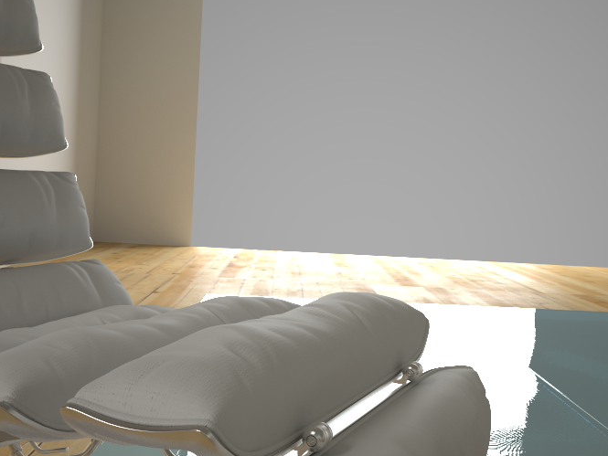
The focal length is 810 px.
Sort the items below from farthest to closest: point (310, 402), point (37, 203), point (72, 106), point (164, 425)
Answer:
1. point (72, 106)
2. point (37, 203)
3. point (310, 402)
4. point (164, 425)

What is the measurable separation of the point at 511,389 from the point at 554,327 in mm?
1184

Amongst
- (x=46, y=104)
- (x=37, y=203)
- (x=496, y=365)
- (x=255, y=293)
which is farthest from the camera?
(x=255, y=293)

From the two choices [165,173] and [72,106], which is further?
[165,173]

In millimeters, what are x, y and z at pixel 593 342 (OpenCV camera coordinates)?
(1080, 427, 2952)

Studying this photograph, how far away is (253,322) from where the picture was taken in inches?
29.2

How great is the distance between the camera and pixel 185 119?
6.31m

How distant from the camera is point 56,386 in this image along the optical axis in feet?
2.16

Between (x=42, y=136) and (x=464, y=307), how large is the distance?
2788 mm

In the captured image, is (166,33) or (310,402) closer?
(310,402)

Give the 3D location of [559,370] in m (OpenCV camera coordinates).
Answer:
(0.78, 0.44, 2.43)

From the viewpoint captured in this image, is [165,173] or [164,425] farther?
[165,173]

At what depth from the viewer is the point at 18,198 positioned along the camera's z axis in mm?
1097

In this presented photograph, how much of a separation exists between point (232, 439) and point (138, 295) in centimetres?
310

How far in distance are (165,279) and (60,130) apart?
3028 mm

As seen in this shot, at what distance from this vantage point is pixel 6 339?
0.86 metres

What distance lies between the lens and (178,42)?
6276 millimetres

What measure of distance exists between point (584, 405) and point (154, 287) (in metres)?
2.35

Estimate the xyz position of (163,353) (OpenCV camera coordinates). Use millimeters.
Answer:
(-106, 95, 625)

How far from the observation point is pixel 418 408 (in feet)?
2.68

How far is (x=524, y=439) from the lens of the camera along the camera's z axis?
67.8 inches

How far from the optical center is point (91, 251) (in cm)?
551

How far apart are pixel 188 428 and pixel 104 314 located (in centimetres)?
51
